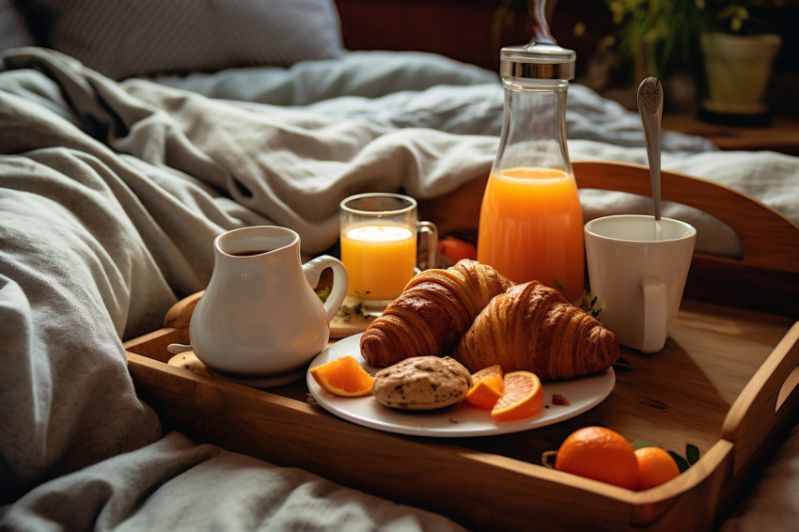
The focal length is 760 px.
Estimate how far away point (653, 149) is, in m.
0.882
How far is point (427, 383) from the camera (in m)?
0.704
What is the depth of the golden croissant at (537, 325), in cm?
77.3
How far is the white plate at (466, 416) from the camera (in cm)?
71.2
